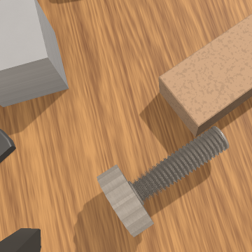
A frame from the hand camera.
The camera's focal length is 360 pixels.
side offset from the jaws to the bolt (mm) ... left 2
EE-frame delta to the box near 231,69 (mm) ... right 52 / up 62 / forward 138
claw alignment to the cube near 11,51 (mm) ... left 102 / up 75
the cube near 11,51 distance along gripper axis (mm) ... 119
